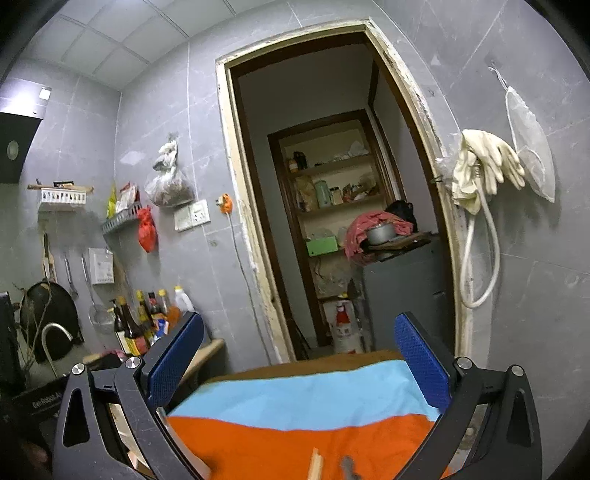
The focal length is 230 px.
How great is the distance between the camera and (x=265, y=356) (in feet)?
2.653

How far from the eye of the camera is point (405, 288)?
3.387 ft

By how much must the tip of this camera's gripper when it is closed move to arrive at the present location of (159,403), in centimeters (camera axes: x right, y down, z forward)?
(-5.4, 2.3, -6.9)

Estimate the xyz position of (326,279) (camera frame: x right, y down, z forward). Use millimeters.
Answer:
(267, 271, 2010)

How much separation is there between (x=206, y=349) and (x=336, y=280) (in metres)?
1.406

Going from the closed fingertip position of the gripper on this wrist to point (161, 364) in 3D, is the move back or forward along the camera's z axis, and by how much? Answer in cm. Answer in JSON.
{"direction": "back", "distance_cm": 6.0}

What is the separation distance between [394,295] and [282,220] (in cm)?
125.7

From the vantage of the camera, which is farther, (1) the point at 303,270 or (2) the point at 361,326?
(1) the point at 303,270

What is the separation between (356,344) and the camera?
64.69 inches

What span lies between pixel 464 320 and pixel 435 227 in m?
0.678

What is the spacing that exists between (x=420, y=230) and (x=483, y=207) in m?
1.075

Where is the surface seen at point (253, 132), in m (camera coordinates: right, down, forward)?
(-0.422, -1.150, 2.007)

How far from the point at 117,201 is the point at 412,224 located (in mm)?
1834

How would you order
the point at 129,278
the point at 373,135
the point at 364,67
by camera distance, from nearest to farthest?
the point at 129,278 → the point at 364,67 → the point at 373,135

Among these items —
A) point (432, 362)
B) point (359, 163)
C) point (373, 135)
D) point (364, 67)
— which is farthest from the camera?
point (359, 163)

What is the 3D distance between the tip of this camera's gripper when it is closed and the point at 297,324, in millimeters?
2055

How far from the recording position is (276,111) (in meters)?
1.926

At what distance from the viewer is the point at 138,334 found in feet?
2.340

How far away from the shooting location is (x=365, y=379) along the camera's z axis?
386 mm

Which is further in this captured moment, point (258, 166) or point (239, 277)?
point (258, 166)

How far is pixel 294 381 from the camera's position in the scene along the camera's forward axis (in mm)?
438

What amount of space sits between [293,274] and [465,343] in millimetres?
1564

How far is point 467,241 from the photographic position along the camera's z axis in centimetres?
52.2

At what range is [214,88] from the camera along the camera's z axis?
29.90 inches

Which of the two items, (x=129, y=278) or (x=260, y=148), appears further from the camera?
(x=260, y=148)

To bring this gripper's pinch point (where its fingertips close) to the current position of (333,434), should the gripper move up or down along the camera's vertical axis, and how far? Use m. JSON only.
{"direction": "down", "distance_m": 0.265}

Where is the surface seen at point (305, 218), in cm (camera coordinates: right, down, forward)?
(7.9, -28.7, 210.0)
